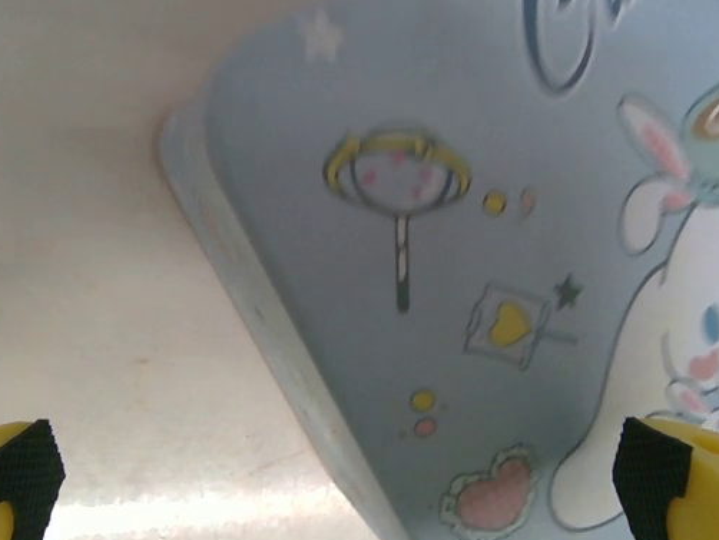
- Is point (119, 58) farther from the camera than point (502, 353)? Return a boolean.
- true
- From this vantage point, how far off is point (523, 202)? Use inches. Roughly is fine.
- 3 inches
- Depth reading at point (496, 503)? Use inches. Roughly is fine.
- 4 inches
